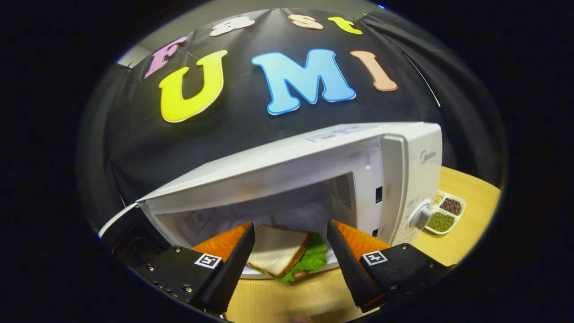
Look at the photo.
In this picture, how far from the camera is point (352, 235) (centimetres)? Reply in plain English.
Answer:
It's 10.7 cm away.
Tell me whether point (167, 150) is closer to the camera than point (241, 237).
Answer:
no
For this image, determine the depth of point (278, 137). Report lengths in centimetres. Reply in plain English.
Answer:
Looks like 43.7 cm.
From the viewpoint of this shot, is point (203, 92) under 60 cm away?
Answer:
yes
Can you tell how far point (248, 124) is from the camera (centimetres)? Reply in plain English.
Answer:
About 42.1 cm from the camera.
Could you estimate how far point (192, 120) is from the camera (centimetres)? Reply in plain English.
Answer:
The depth is 39.0 cm.
